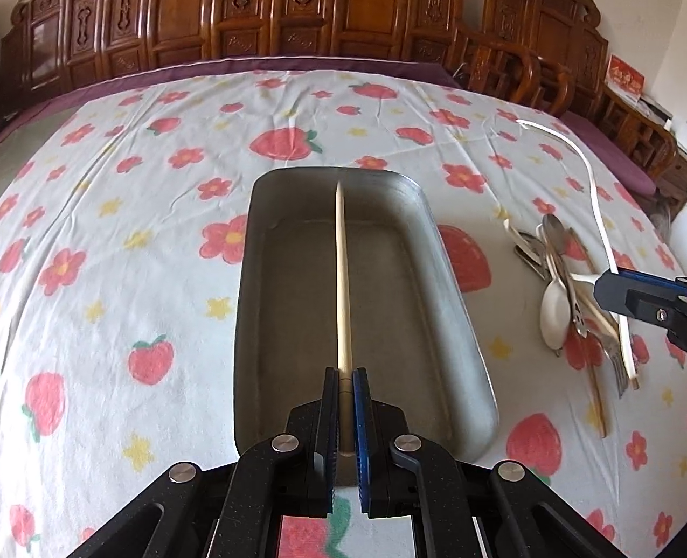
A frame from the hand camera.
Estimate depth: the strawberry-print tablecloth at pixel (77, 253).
roughly 232 mm
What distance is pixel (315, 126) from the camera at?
roughly 388 mm
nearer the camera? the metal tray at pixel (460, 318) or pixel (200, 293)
the metal tray at pixel (460, 318)
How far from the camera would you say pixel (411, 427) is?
roughly 180 mm
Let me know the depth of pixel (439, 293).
roughly 205 mm
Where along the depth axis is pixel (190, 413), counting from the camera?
roughly 169 mm
